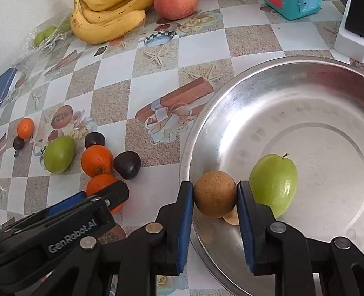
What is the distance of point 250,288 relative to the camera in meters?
0.13

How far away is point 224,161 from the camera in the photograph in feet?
0.64

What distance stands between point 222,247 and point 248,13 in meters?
0.31

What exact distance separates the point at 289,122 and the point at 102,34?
329 millimetres

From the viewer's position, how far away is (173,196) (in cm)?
20.3

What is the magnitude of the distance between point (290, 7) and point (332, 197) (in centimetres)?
24.9

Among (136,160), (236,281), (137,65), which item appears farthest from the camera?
(137,65)

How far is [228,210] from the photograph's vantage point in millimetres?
117

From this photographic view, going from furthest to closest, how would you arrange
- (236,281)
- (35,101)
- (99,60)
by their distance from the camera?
1. (35,101)
2. (99,60)
3. (236,281)

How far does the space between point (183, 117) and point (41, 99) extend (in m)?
0.31

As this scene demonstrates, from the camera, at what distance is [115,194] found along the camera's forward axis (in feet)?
0.58

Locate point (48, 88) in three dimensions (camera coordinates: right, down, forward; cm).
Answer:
(-26.2, -10.6, 34.7)

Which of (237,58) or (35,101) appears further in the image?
(35,101)

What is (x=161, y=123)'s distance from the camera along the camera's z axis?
0.24 metres

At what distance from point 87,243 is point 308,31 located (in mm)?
323

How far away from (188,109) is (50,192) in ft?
0.73

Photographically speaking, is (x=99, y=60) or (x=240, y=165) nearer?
(x=240, y=165)

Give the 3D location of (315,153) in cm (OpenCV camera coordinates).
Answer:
(12.4, 0.7, 17.3)

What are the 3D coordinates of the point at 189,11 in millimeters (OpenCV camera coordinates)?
(5, -210, 285)

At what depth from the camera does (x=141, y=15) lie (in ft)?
1.00

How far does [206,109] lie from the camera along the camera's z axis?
0.618 ft

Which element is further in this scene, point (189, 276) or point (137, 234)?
point (189, 276)

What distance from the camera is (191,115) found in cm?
23.0
